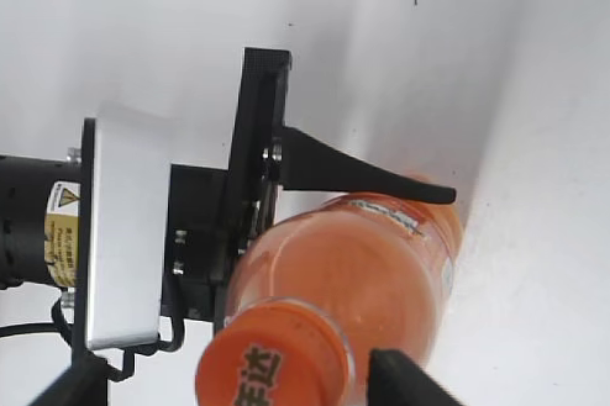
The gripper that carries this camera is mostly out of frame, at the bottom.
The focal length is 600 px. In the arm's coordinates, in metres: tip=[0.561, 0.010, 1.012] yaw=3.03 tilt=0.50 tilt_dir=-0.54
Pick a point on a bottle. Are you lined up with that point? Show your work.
Bottle: pixel (350, 278)
Spot straight below the gripper: (258, 384)
Gap right in the picture ≈ 0.008 m
Gap up in the picture ≈ 0.015 m
Picture right, in the arm's axes = (cos(yaw), sin(yaw)) = (cos(3.03), sin(3.03)) = (-0.994, 0.111)
Picture up, in the arm's axes = (-sin(yaw), cos(yaw)) = (-0.111, -0.994)
Move = gap right × picture right + gap up × picture up = 0.008 × (-0.994, 0.111) + 0.015 × (-0.111, -0.994) = (-0.010, -0.014) m
Target = tip + move = (0.561, 0.010) + (-0.010, -0.014) = (0.551, -0.004) m
Length of the move = √((-0.010)² + (-0.014)²) = 0.017 m
Lined up (within 0.02 m)? 0.017 < 0.02, so yes
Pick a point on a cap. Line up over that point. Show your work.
Cap: pixel (273, 377)
Spot straight below the gripper: (258, 384)
Gap right in the picture ≈ 0.004 m
Gap up in the picture ≈ 0.002 m
Picture right, in the arm's axes = (cos(yaw), sin(yaw)) = (cos(3.03), sin(3.03)) = (-0.994, 0.111)
Picture up, in the arm's axes = (-sin(yaw), cos(yaw)) = (-0.111, -0.994)
Move = gap right × picture right + gap up × picture up = 0.004 × (-0.994, 0.111) + 0.002 × (-0.111, -0.994) = (-0.004, -0.002) m
Target = tip + move = (0.561, 0.010) + (-0.004, -0.002) = (0.557, 0.008) m
Length of the move = √((-0.004)² + (-0.002)²) = 0.004 m
Already lined up (within 0.02 m)? 0.004 < 0.02, so yes
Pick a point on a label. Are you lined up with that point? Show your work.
Label: pixel (62, 215)
Spot straight below the gripper: (258, 384)
Gap right in the picture ≈ -0.123 m
Gap up in the picture ≈ 0.019 m
Picture right, in the arm's axes = (cos(yaw), sin(yaw)) = (cos(3.03), sin(3.03)) = (-0.994, 0.111)
Picture up, in the arm's axes = (-sin(yaw), cos(yaw)) = (-0.111, -0.994)
Move = gap right × picture right + gap up × picture up = -0.123 × (-0.994, 0.111) + 0.019 × (-0.111, -0.994) = (0.120, -0.033) m
Target = tip + move = (0.561, 0.010) + (0.120, -0.033) = (0.681, -0.023) m
Length of the move = √(0.120² + (-0.033)²) = 0.124 m
Lined up (within 0.02 m)? 0.124 ≥ 0.02, so no
